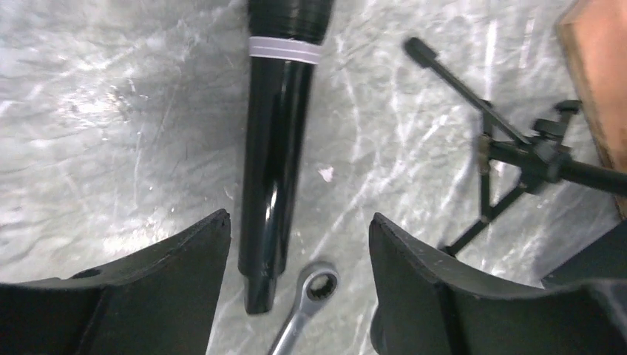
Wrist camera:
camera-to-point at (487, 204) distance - 251 millimetres.
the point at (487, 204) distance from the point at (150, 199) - 243 millimetres.
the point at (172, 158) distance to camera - 184 millimetres.
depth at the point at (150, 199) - 187 millimetres.
